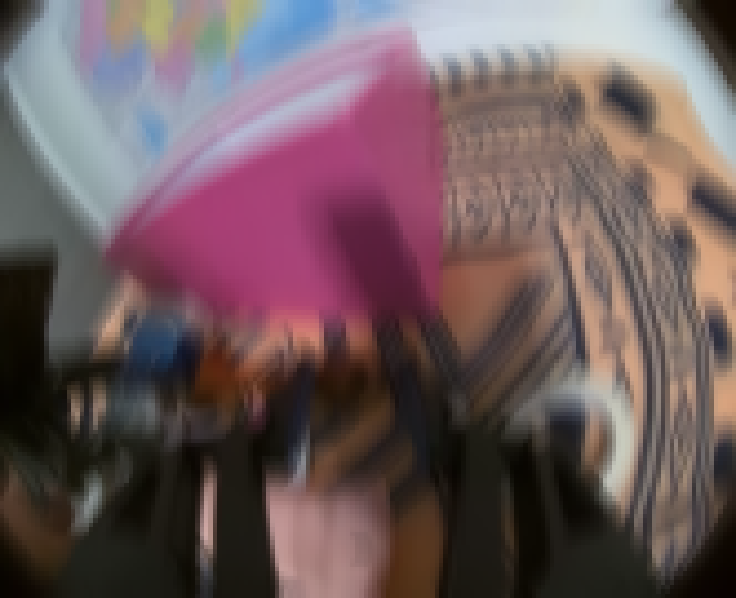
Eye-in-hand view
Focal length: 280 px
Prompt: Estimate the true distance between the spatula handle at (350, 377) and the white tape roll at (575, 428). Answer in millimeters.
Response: 98 millimetres or so.

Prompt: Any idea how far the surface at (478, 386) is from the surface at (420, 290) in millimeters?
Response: My estimate is 47 millimetres.

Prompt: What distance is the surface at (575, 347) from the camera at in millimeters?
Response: Somewhere near 92 millimetres.

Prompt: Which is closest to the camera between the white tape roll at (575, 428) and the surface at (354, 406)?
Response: Should be the white tape roll at (575, 428).

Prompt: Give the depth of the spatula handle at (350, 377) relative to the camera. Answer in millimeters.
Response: Approximately 118 millimetres.

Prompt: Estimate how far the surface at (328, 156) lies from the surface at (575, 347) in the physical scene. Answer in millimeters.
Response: My estimate is 119 millimetres.

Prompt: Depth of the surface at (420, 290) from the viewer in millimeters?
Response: The camera is 113 millimetres from the surface at (420, 290).

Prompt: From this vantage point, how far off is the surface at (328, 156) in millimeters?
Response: Maybe 70 millimetres.

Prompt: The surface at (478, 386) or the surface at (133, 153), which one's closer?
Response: Looks like the surface at (478, 386).

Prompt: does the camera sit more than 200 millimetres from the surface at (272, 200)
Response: No.

